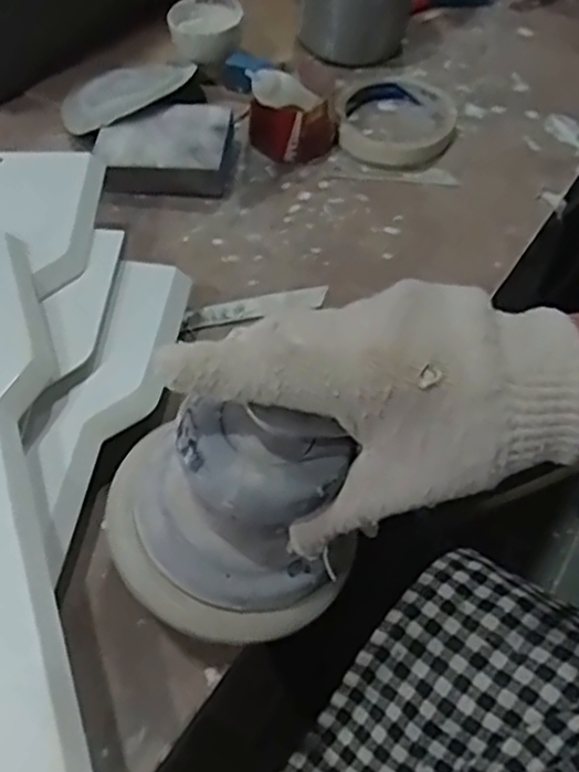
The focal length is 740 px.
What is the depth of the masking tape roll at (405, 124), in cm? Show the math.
Endpoints: (338, 126), (456, 126)
Physical size ≈ 9.4 cm
Size in the image = 456 - 338 = 118 px
Distance from the camera = focal length × physical size / size in the image = 740 × 9.4 / 118 = 58.9 cm
